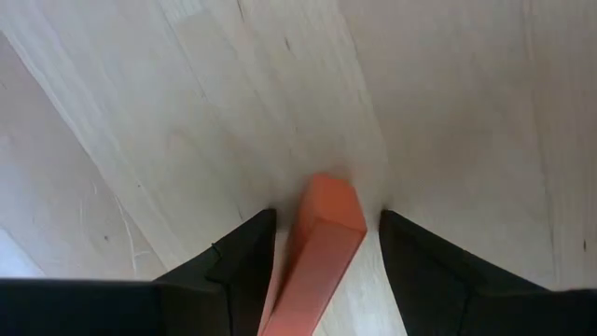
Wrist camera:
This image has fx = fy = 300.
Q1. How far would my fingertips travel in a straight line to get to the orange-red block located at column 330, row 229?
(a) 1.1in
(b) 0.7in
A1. a

